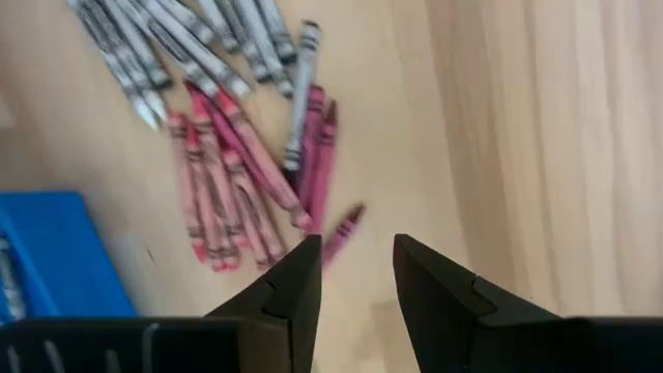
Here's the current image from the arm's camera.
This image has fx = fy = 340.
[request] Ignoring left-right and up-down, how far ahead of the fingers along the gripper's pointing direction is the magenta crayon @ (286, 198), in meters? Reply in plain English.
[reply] In the pointing direction, the distance still to close between the jaws and the magenta crayon @ (286, 198) is 0.082 m.
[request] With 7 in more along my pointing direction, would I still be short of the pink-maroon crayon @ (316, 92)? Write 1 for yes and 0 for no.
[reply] 0
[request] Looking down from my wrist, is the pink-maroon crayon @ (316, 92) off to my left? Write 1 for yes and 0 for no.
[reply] 1
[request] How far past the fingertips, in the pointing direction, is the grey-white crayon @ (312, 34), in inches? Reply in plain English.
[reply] The forward offset of the grey-white crayon @ (312, 34) from the gripper's fingertips along the approach axis is 3.9 in.
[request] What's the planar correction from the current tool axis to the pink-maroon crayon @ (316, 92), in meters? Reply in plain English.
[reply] Aligning the claw with the pink-maroon crayon @ (316, 92) in the gripper's own frame takes 0.018 m left and 0.040 m up.
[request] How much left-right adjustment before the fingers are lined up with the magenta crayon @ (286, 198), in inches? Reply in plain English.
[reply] The left/right gap between the gripper fingers and the magenta crayon @ (286, 198) measures 1.4 in left.
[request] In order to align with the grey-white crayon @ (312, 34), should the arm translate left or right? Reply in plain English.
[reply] To grasp the grey-white crayon @ (312, 34), the jaws have to slide left.
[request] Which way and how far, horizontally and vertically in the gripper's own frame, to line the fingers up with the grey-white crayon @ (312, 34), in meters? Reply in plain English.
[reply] To line the gripper up with the grey-white crayon @ (312, 34) in its own frame, it should move 0.020 m left and 0.070 m up.
